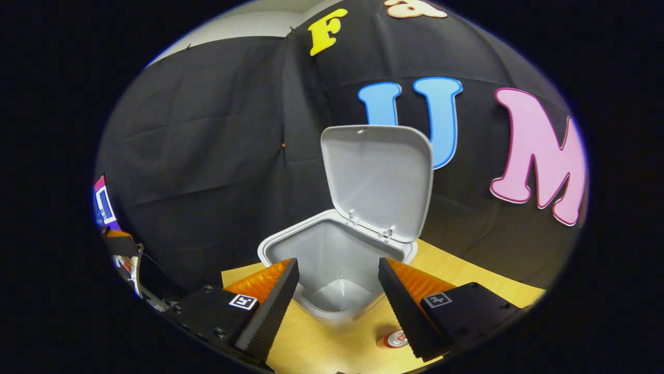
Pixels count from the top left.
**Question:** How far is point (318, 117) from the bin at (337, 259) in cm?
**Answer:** about 67.8 cm

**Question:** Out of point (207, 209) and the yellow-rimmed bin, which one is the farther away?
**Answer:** The camera can't see the yellow-rimmed bin from here.

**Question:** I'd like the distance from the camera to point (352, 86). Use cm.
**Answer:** about 48.9 cm

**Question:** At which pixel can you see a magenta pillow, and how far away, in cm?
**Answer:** I can't see the magenta pillow here.

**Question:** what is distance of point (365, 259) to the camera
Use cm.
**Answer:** about 35.3 cm

